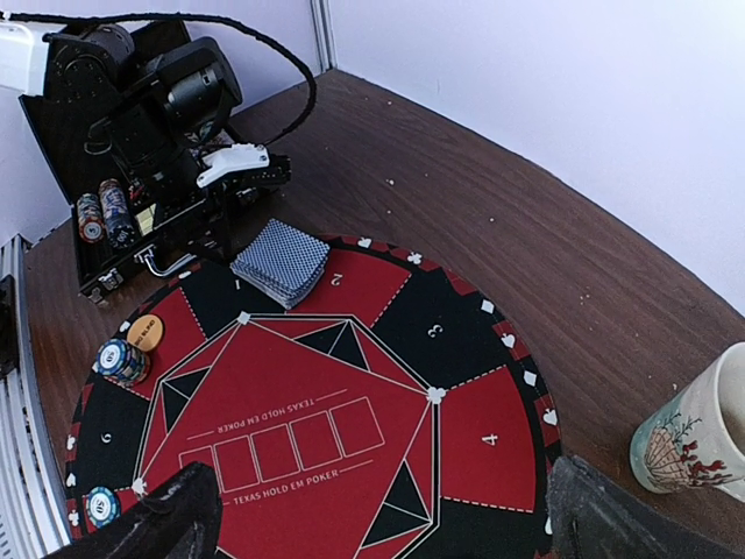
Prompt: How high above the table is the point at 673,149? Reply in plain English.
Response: It's 122 mm up.

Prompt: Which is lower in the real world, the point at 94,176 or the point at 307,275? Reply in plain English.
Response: It's the point at 307,275.

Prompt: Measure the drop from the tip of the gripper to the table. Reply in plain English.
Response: I'd estimate 227 mm.

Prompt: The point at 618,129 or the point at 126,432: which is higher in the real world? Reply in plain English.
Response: It's the point at 618,129.

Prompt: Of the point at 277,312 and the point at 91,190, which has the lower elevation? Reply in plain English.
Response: The point at 277,312 is lower.

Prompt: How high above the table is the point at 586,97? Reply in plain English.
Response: Its height is 125 mm.

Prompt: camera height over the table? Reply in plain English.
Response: It's 333 mm up.

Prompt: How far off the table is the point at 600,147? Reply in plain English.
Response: It's 73 mm up.

